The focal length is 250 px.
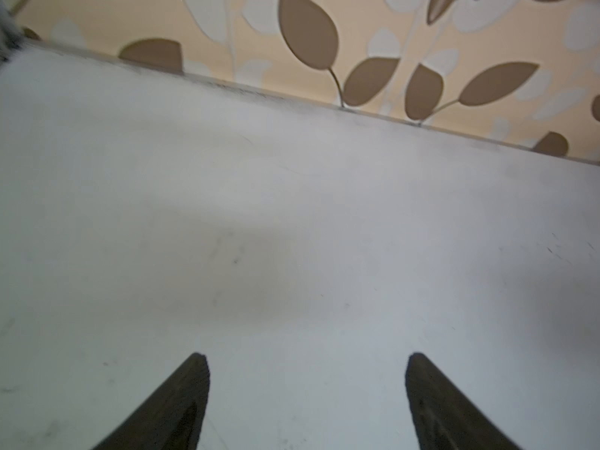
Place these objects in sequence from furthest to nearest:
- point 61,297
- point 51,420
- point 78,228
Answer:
point 78,228 > point 61,297 > point 51,420

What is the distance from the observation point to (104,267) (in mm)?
244

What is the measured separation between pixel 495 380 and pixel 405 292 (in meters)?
0.12

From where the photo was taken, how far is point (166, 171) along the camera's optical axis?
30.7 cm

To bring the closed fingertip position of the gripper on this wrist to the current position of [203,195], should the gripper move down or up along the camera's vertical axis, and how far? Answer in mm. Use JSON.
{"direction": "up", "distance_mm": 83}

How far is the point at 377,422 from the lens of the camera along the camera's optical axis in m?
0.23

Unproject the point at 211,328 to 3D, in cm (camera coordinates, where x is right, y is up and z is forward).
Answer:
(-8.2, -9.1, 23.7)

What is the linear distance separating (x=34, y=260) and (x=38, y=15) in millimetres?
355

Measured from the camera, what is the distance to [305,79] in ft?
1.40

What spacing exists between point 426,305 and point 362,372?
10.9 centimetres

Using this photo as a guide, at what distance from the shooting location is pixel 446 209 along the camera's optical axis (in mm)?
369

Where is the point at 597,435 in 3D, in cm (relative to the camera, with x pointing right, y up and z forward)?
(32.0, -21.1, 25.7)

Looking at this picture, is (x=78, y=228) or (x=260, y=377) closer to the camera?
(x=260, y=377)

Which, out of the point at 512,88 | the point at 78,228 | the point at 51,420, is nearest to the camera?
the point at 51,420

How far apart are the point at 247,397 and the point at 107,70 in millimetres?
440

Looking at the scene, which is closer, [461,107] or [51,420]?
[51,420]

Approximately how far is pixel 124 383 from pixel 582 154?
0.89 m

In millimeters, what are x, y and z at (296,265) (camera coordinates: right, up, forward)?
(-3, -43, 282)

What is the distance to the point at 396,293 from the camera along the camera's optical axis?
0.29m

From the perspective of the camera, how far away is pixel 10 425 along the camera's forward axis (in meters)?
0.18

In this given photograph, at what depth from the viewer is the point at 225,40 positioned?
38.0 cm

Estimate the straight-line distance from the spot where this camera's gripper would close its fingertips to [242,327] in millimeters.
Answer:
164

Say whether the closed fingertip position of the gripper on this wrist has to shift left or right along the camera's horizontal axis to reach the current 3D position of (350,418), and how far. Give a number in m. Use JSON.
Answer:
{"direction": "right", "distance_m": 0.044}

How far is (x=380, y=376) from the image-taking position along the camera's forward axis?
244 millimetres

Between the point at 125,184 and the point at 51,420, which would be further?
the point at 125,184

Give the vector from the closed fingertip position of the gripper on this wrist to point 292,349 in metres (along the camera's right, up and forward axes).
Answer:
(-0.009, -0.061, 0.147)

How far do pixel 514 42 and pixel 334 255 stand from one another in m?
0.42
